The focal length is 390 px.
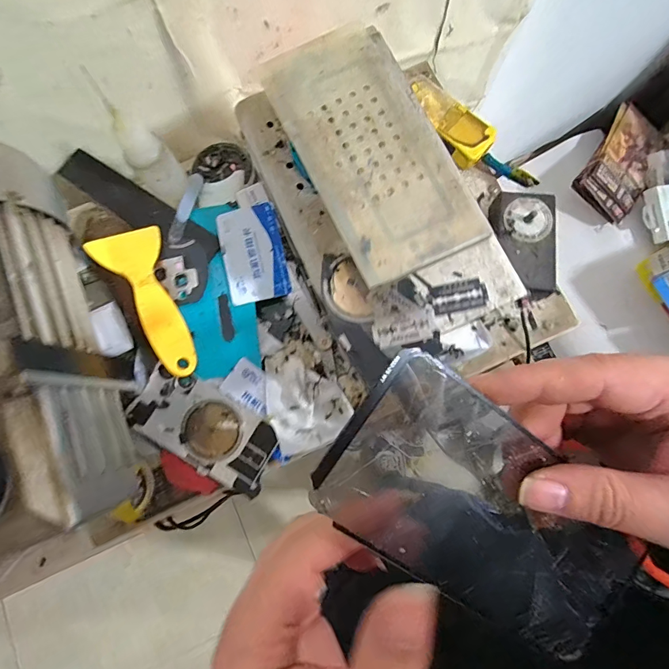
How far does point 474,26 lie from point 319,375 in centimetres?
45.5

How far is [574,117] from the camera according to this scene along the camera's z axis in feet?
2.747

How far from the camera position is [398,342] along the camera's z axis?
10.69 inches

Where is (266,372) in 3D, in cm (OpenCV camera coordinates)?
(-5.9, 3.3, 34.0)

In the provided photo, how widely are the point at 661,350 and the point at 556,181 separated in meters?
0.408

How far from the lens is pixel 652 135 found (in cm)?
78.2

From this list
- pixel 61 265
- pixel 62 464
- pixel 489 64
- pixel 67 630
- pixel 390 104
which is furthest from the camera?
pixel 67 630

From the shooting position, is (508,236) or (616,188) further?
(616,188)

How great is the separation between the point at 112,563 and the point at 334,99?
1506 mm

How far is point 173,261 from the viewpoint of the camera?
351 millimetres

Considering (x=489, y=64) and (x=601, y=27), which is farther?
(x=601, y=27)

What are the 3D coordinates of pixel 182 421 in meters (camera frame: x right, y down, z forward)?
(-0.131, 0.075, 0.336)

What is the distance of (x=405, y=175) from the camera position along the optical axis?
0.240 meters

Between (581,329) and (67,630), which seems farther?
(67,630)

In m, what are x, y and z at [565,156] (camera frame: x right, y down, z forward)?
(0.485, -0.374, 0.822)

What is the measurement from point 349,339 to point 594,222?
2.510ft

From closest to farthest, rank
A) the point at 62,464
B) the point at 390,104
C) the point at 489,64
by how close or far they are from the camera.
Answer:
the point at 62,464 → the point at 390,104 → the point at 489,64

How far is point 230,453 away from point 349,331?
0.154m

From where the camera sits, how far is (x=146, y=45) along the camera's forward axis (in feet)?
1.106

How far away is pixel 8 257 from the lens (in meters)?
0.252

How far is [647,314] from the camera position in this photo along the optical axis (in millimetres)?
781

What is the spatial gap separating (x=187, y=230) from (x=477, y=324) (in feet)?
0.898

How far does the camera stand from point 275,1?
1.144 ft
